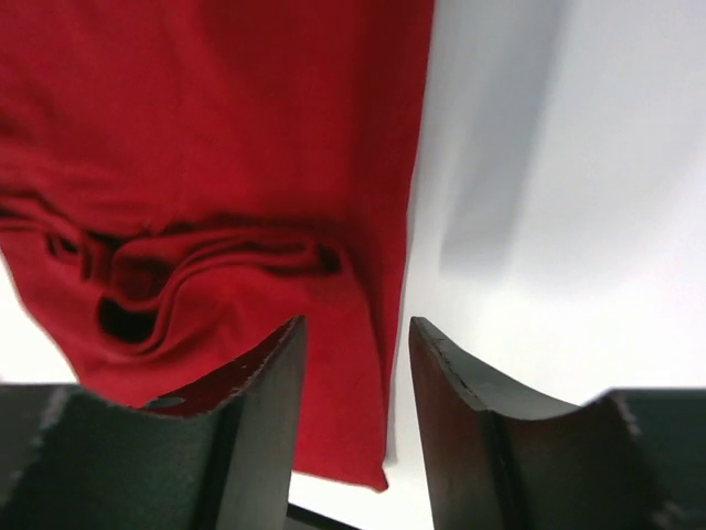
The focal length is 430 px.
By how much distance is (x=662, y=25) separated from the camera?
0.339ft

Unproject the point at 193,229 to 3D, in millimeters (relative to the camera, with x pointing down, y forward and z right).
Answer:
(-14, 171, -64)

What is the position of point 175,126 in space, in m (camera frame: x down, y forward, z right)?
(-0.048, 0.151, -0.063)

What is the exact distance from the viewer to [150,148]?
0.518ft

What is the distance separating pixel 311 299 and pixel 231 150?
0.06 m

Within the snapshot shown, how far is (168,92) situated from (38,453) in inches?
5.48

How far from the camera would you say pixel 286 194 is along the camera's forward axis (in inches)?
6.16

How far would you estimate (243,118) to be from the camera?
0.14m

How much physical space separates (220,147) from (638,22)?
0.13 m

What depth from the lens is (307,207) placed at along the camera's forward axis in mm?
157

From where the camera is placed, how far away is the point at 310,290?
0.539ft

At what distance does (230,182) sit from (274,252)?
30 millimetres

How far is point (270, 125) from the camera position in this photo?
142mm

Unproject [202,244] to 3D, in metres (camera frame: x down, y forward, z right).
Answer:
(-0.007, 0.170, -0.060)

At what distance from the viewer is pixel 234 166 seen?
0.15 meters

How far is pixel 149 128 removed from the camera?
0.15m

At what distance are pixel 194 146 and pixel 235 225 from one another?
32 mm
